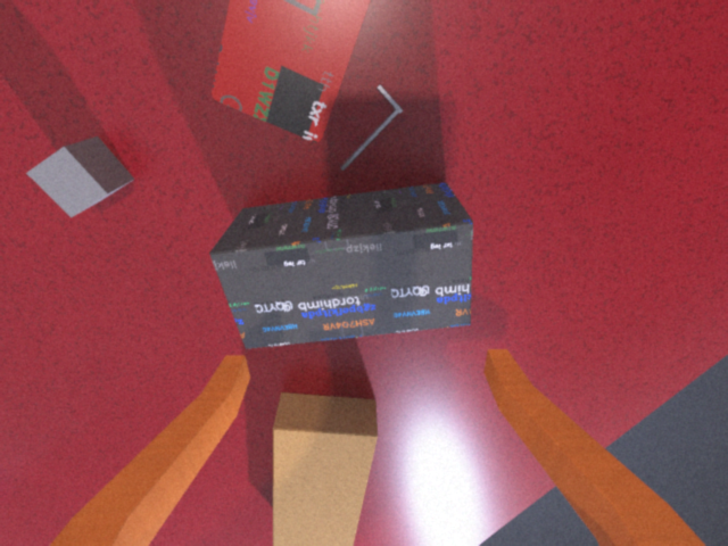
Estimate the camera's range to the hex key seen at (378,129). Give it in mm. Roughly is fine.
Answer: 180 millimeters
Point (444,295) vs point (470,331), which is nearer the lens?
Answer: point (444,295)
Judge whether the card seen at (287,59) lies more than 84 millimeters away from the camera.
Answer: yes
How much greater is the camera distance to point (306,539) than to point (98,81), in mm? Roughly is fine.
Answer: 153 millimeters
How far is point (16,63) from me, looking through this camera, in mm? Roughly is fine.
Answer: 166 millimeters
I'd like to know the distance between point (470,331) and the card seen at (287,59). Give it in mm. Roughly is fine.
Answer: 189 millimeters
depth check: point (35,164) beyond point (443,411)?
Answer: no
What distance is the box seen at (348,266) from the camera at, in mm? Roughly is fine.
Answer: 159 millimeters
